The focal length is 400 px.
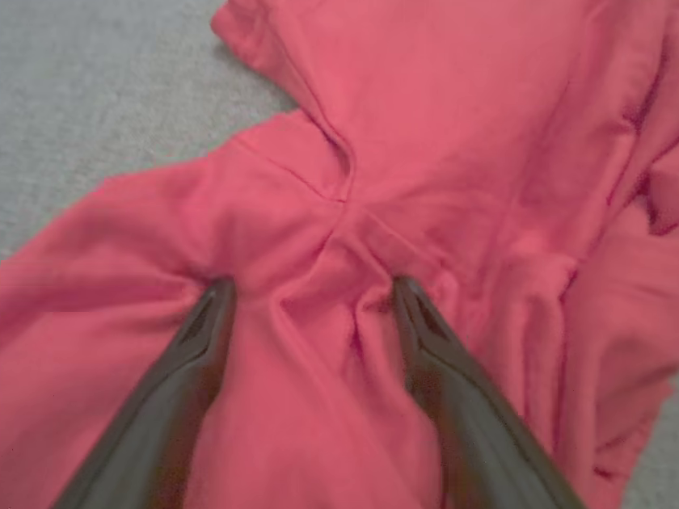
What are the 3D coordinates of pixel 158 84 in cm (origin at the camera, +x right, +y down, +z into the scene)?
(-6.6, -6.3, 14.1)

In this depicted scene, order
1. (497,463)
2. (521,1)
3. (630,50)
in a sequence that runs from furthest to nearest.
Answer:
(521,1)
(630,50)
(497,463)

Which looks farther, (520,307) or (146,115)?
(146,115)

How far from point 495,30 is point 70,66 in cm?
15.3

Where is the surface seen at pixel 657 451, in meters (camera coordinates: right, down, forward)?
(0.090, 0.056, 0.113)

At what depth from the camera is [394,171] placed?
0.349 feet

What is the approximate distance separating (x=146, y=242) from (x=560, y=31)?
0.142 meters

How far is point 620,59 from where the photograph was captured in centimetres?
11.7

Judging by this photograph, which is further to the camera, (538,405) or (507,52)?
(507,52)

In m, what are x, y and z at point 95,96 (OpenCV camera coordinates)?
(-0.087, -0.057, 0.135)

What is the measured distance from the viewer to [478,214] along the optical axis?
0.109 metres

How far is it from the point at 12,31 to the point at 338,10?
0.128 m

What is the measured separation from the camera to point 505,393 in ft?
0.266

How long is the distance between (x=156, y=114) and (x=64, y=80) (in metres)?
0.039

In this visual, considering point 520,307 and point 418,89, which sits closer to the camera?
point 520,307

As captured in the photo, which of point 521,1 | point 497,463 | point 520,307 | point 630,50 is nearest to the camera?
point 497,463

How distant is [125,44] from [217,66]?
0.123 feet

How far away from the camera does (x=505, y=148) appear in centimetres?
11.5

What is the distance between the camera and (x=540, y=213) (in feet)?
0.362

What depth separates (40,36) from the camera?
14.3 centimetres

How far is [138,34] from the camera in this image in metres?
0.150

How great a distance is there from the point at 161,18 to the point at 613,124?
16.5cm

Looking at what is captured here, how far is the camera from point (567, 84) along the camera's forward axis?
0.123 meters
